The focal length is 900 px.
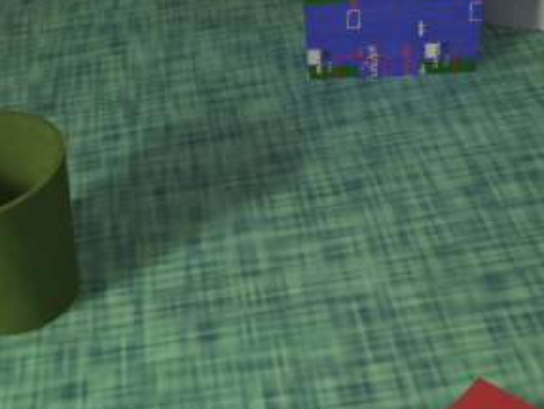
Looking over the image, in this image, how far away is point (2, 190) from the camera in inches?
16.81

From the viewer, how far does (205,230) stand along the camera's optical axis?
0.451 m

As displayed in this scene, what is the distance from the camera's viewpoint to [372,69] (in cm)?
54.3

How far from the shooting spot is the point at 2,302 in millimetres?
386

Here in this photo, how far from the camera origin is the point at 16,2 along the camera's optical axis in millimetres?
680

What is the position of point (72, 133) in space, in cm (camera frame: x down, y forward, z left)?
(-4.2, 53.3, 11.8)

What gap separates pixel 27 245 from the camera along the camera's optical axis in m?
0.371

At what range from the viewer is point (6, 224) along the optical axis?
1.171 ft

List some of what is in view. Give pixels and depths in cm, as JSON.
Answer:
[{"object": "cup", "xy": [2, 247], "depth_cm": 36.4}]

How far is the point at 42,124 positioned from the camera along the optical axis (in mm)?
399
